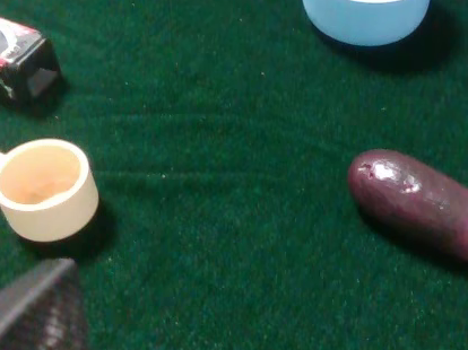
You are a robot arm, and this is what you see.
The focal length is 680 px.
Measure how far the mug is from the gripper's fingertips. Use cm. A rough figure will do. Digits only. 38
